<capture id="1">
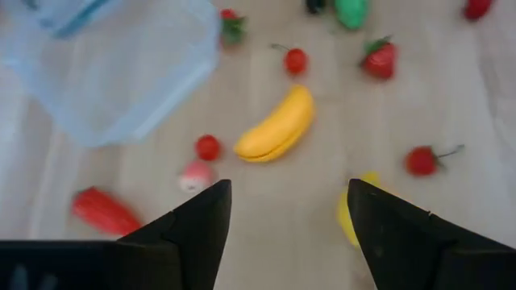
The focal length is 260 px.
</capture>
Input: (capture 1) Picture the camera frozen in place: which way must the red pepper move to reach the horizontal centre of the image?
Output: Right
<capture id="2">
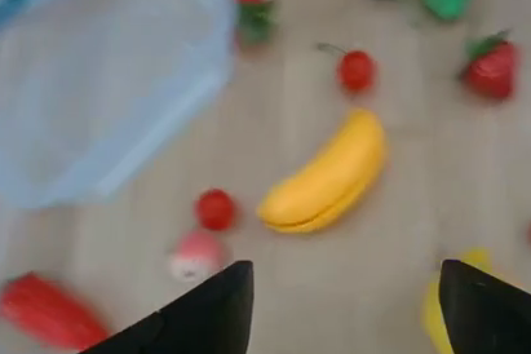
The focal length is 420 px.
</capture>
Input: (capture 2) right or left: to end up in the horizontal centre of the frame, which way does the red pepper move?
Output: Right
